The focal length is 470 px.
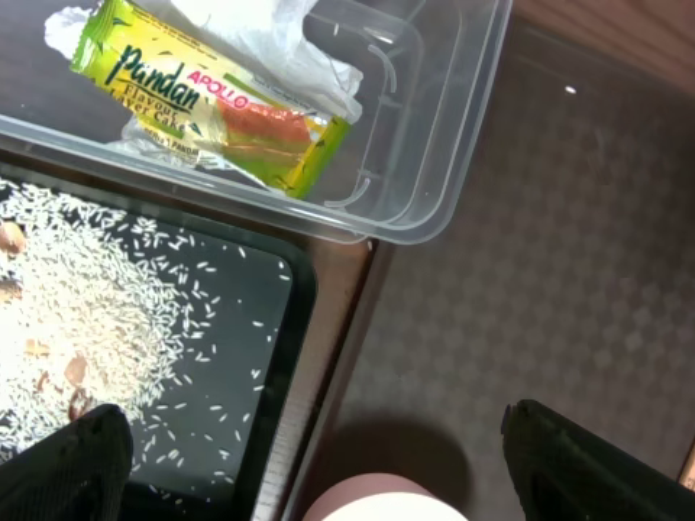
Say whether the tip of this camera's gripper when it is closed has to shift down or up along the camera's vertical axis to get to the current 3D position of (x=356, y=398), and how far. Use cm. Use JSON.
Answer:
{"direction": "down", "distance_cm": 5.4}

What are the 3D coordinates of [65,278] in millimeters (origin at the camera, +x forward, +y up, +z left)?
(262, -10, 164)

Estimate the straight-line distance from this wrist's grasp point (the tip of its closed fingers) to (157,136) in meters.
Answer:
0.192

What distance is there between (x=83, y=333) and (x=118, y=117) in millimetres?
127

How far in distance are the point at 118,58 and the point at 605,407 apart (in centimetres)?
36.8

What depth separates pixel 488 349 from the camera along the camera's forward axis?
315 mm

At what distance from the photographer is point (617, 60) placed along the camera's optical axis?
0.323m

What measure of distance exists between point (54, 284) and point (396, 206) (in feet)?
0.656

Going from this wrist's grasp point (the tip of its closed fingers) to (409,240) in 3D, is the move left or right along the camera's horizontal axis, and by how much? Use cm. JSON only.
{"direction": "right", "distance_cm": 3.2}

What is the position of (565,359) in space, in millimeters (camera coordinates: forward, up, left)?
(326, -67, -146)

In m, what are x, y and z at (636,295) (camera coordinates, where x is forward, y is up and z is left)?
(0.334, -0.024, -0.197)

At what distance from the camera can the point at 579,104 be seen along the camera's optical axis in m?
0.320

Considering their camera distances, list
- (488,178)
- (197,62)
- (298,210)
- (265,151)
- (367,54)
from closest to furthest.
(298,210) < (197,62) < (265,151) < (367,54) < (488,178)

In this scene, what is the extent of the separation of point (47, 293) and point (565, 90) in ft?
1.140

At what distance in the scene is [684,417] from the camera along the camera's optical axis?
1.132 feet

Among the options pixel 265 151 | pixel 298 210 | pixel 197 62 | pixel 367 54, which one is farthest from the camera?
pixel 367 54

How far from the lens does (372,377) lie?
30.1cm

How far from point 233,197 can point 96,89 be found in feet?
0.367

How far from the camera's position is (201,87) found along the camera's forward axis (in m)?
0.238

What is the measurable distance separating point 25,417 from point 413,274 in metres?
0.248

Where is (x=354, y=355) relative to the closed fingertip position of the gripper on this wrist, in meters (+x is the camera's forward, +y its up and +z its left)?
(0.202, -0.026, -0.011)

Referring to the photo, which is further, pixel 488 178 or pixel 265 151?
pixel 488 178

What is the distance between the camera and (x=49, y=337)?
261 millimetres

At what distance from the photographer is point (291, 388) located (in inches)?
11.43

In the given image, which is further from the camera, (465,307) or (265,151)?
(465,307)

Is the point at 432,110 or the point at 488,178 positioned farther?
the point at 488,178

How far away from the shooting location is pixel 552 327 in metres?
0.323
